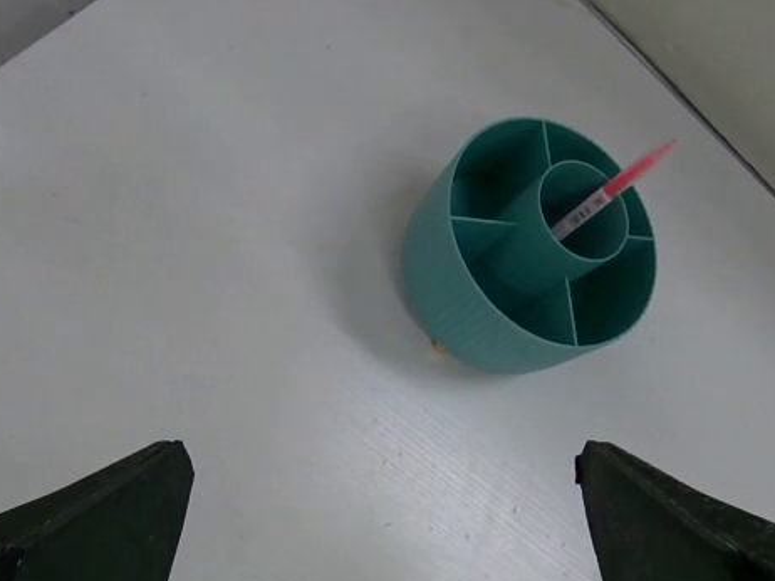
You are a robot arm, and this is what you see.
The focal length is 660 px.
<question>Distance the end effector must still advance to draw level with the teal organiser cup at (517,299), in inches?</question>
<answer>~8.7 inches</answer>
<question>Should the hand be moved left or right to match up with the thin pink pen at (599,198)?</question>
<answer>right</answer>
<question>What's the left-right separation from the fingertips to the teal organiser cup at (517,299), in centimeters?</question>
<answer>right by 7.5 centimeters</answer>
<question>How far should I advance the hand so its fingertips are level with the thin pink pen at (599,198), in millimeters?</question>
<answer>~242 millimeters</answer>
